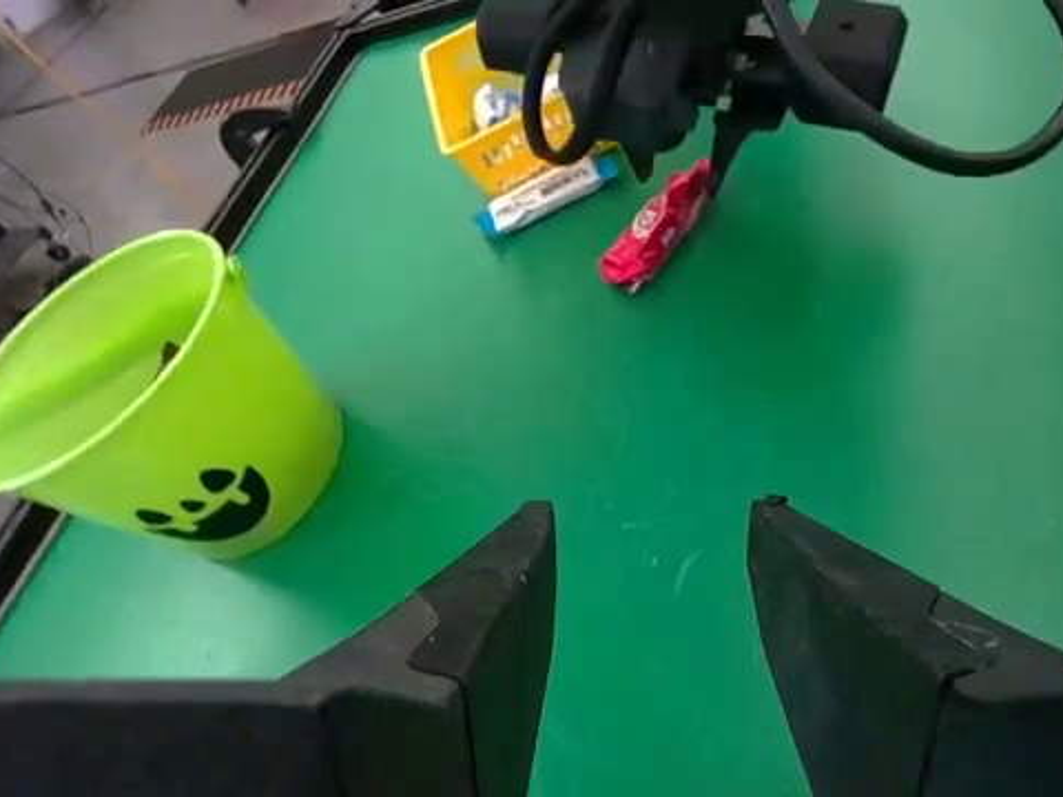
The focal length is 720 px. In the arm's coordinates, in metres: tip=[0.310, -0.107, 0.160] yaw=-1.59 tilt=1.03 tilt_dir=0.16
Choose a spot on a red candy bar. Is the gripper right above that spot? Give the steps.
Red candy bar: at (667, 218)
Spot straight below the gripper: (773, 760)
Error right in the image ≈ -0.012 m
Error up in the image ≈ 0.261 m
Image right, in the arm's axes = (cos(yaw), sin(yaw)) = (cos(-1.59), sin(-1.59)) = (-0.019, -1.000)
Image up, in the arm's axes = (-sin(yaw), cos(yaw)) = (1.000, -0.019)
Move = error right · image right + error up · image up = -0.012 · (-0.019, -1.000) + 0.261 · (1.000, -0.019) = (0.261, 0.007) m
Goal = tip + move = (0.310, -0.107) + (0.261, 0.007) = (0.571, -0.100) m
Distance to move = √(0.261² + 0.007²) = 0.261 m
Lined up (within 0.02 m)? 0.261 ≥ 0.02, so no
